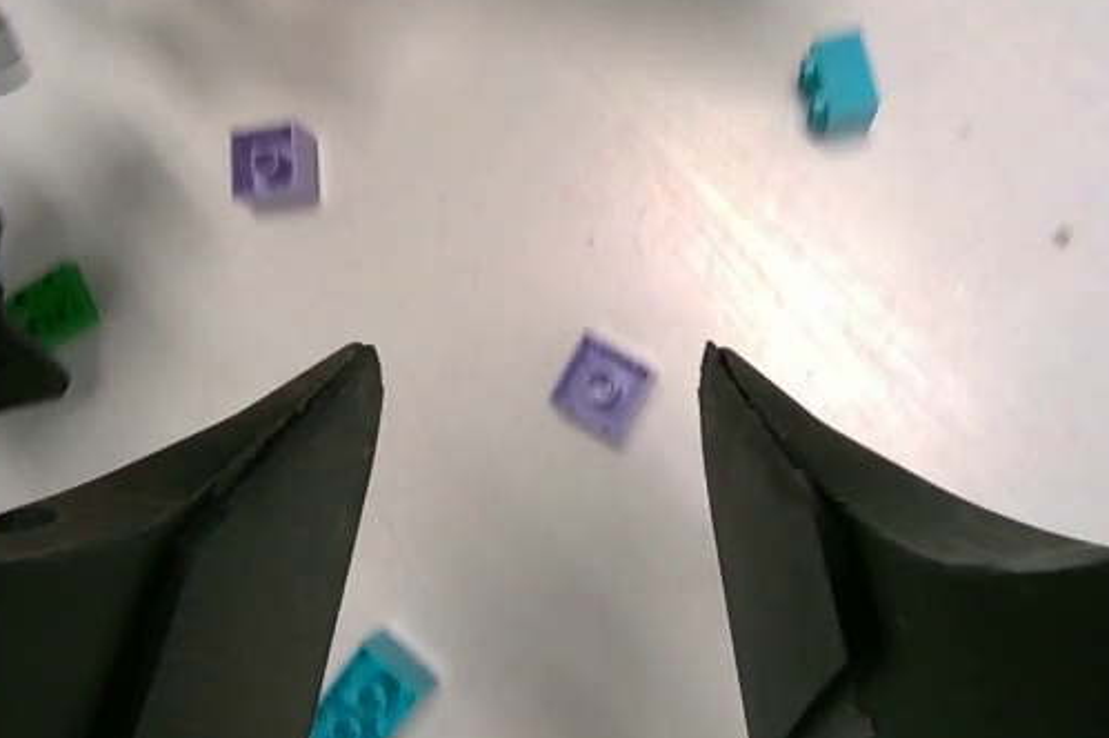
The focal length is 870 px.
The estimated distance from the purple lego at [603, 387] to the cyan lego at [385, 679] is 14.3 centimeters.
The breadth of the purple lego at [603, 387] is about 3.4 centimeters.
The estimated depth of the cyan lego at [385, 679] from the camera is 34.0 centimeters.
